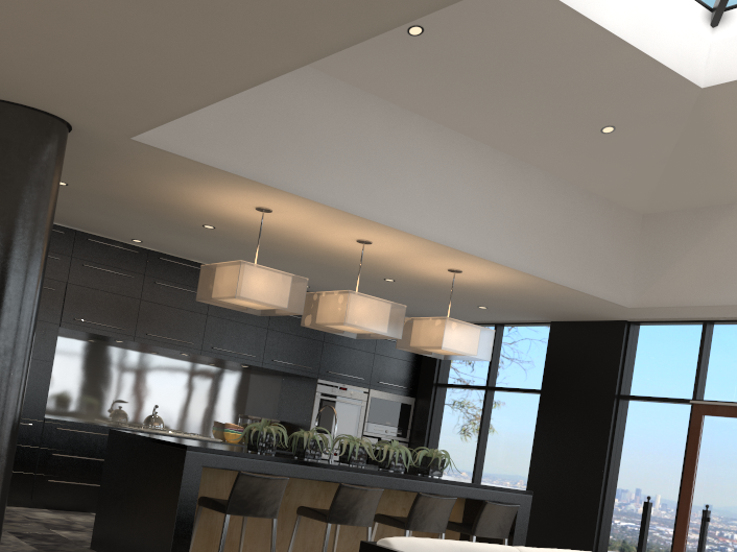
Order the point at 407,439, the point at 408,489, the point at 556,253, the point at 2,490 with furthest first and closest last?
the point at 407,439 → the point at 556,253 → the point at 408,489 → the point at 2,490

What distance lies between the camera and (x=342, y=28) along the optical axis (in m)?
3.55

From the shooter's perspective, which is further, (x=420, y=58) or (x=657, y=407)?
(x=657, y=407)

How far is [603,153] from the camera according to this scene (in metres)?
7.26

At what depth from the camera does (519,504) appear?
23.4 feet

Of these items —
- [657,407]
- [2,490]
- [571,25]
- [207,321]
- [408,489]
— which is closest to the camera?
[2,490]

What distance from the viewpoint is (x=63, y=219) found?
25.9 ft

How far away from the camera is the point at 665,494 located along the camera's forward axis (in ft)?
26.3

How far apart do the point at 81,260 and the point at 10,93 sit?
3596mm

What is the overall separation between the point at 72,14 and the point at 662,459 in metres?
6.36

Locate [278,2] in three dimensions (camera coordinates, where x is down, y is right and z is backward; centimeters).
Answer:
(-96, -32, -341)

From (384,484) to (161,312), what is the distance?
3351 millimetres

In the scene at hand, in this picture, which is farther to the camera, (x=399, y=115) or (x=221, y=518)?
(x=399, y=115)

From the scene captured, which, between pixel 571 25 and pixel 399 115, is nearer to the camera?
pixel 571 25

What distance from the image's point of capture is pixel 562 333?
9.23m

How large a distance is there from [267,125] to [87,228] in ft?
9.63

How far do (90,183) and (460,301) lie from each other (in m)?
3.89

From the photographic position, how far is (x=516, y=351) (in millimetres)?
9776

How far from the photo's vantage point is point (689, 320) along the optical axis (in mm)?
8240

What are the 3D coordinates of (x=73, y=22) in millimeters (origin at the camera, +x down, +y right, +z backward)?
(-1013, -1190, -3826)

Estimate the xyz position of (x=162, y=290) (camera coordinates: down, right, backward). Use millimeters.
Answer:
(136, -1953, -8705)

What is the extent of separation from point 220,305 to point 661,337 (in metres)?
4.19

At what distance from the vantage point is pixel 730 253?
748 cm
